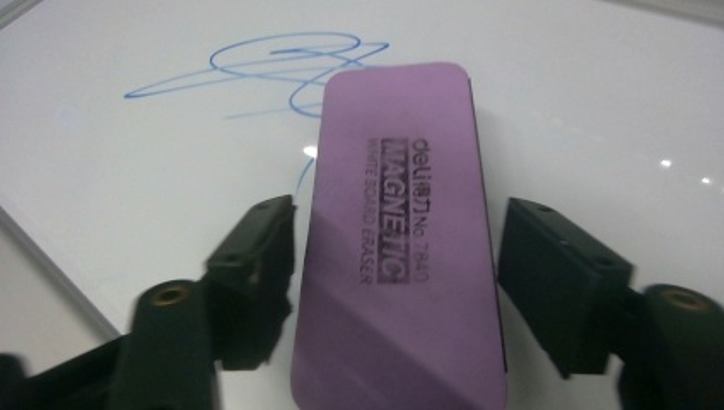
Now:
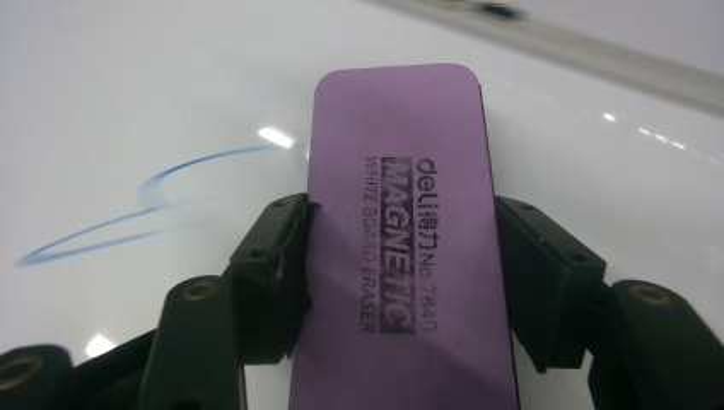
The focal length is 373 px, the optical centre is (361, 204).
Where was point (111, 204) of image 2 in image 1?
[184, 69]
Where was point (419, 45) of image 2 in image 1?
out of view
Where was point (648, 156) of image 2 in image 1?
[586, 38]
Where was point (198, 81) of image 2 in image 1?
out of view
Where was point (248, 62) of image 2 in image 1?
out of view
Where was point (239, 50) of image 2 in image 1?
out of view
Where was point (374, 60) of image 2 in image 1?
out of view
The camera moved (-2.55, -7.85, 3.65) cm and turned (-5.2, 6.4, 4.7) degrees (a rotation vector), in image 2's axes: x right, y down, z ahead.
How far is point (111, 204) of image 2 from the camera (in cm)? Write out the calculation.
Match in image 1: (184, 69)
Lens distortion: small
Corrected for the turn = (184, 69) rotated by (5.2, -6.4, -4.7) degrees = (108, 37)
Disparity in y = 37 - 204 = -167 px
Pixels from centre = 37 - 204 = -167 px
Depth = (focal length × move down - pixels from centre × move ahead) / disparity = (373 × (-7.85) - (-167) × 3.65) / (-167) = (-2928.05 - (-609.55)) / (-167) = -2318.5 / (-167) = 13.9 cm
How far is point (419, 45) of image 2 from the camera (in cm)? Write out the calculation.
Match in image 1: out of view, so can't triangulate
Estimated depth ≈ 15.3 cm
